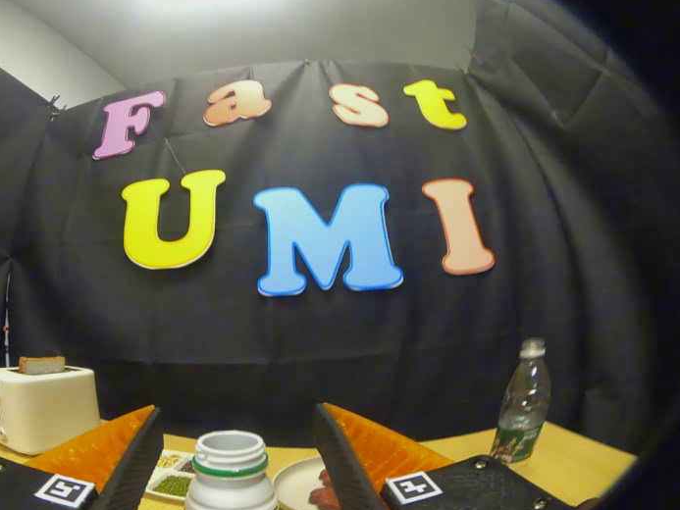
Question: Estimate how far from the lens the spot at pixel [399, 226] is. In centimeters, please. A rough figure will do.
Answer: about 75 centimeters

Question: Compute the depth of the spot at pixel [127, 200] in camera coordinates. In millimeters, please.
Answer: about 752 millimeters

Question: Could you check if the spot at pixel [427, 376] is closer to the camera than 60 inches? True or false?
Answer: true

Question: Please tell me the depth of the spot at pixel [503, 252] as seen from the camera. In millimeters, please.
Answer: about 739 millimeters

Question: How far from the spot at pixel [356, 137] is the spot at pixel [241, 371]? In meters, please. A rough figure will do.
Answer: about 0.73 meters

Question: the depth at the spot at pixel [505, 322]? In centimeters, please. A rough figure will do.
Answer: about 69 centimeters

